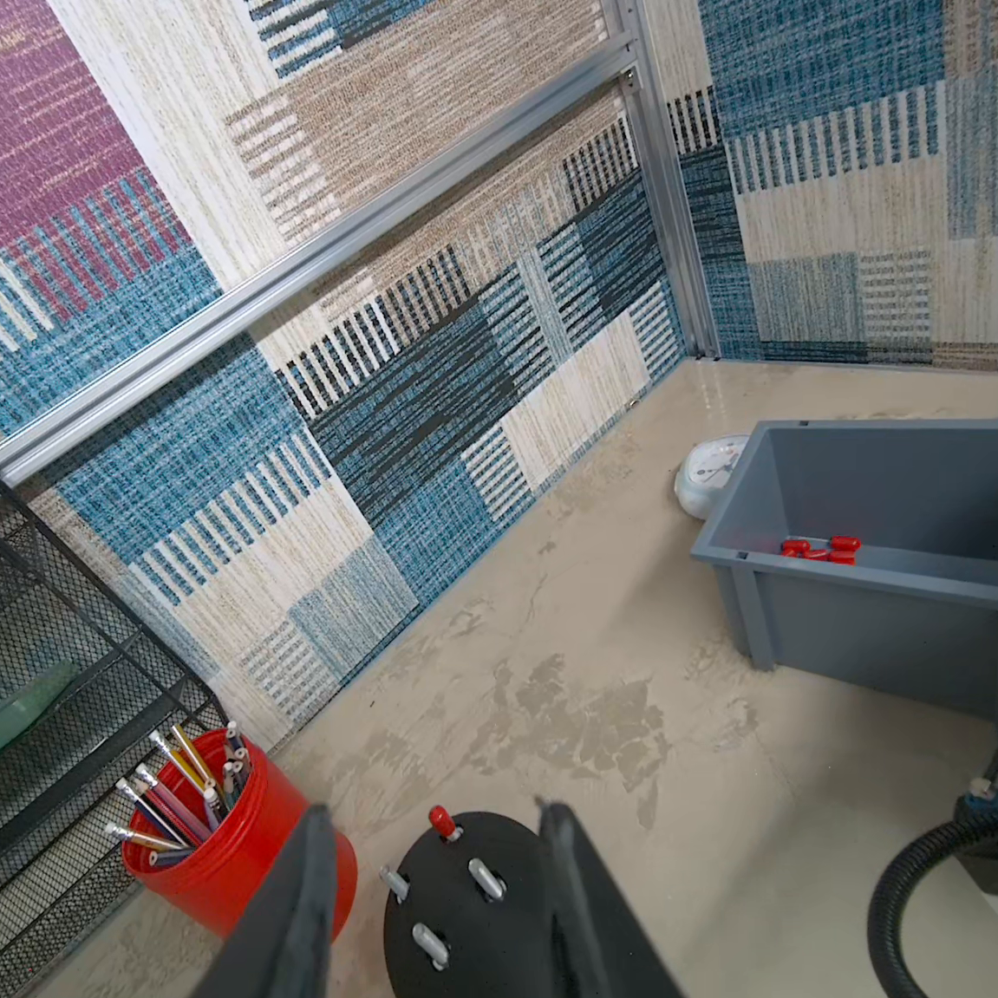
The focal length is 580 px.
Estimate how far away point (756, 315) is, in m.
0.798
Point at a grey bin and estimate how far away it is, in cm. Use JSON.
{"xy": [968, 504], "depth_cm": 42.1}
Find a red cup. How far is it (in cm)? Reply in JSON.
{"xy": [211, 883], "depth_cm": 38.4}
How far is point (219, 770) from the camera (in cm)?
46.2
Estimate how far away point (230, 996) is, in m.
0.061
